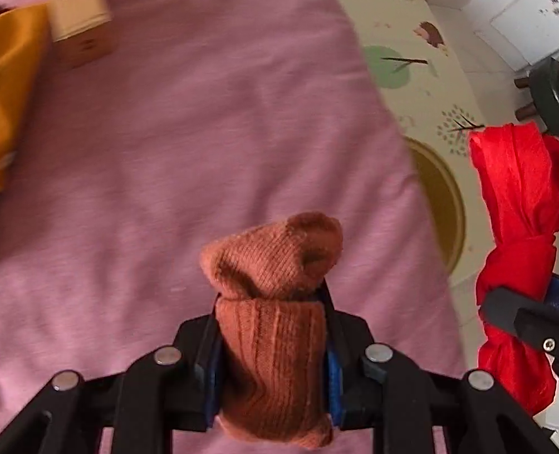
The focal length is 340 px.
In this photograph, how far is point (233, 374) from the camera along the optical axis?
79 mm

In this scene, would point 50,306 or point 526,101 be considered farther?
point 526,101

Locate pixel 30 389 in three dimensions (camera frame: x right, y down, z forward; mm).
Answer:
(-158, 108, 158)

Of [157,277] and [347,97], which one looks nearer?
[157,277]

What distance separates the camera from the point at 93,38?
182 millimetres

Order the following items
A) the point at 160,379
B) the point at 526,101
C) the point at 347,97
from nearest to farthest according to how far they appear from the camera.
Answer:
the point at 160,379
the point at 347,97
the point at 526,101

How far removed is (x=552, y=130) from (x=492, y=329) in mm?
1367

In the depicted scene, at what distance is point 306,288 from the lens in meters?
0.087

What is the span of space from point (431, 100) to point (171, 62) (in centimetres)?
95.0

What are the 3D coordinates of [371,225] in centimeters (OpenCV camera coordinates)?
(6.6, -0.1, 23.9)

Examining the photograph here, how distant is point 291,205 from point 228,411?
0.159 m

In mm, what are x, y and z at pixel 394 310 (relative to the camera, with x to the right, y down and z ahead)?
(81, 59, 227)

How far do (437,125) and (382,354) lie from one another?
1030mm

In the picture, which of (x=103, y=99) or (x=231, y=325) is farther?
(x=103, y=99)

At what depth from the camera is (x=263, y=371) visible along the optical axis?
0.243ft

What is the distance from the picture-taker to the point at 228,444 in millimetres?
181

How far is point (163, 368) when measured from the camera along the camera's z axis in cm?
7.0

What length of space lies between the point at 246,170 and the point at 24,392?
21.4 cm

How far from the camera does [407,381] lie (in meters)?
0.063

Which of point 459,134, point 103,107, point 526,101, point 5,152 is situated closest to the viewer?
point 5,152

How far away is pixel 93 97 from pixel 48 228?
3.63 inches

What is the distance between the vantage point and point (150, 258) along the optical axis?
192 mm

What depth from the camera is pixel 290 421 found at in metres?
0.072
